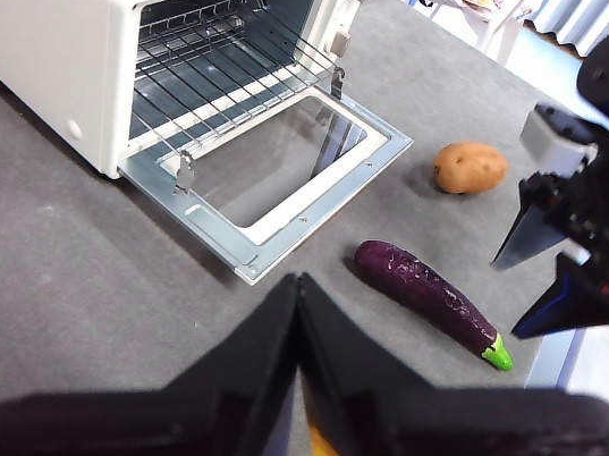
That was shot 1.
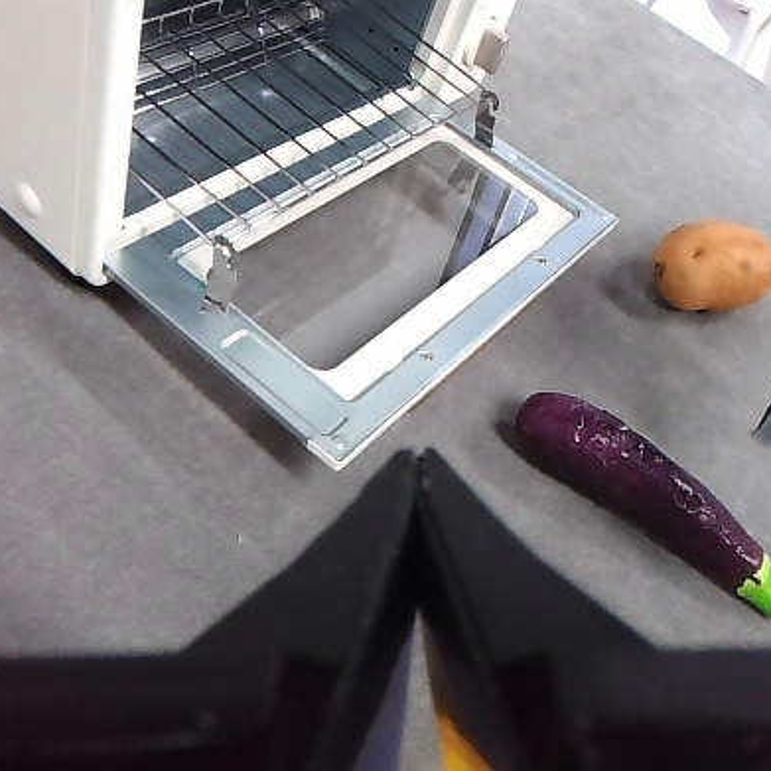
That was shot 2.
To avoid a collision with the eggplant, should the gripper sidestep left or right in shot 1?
left

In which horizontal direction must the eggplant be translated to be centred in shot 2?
left

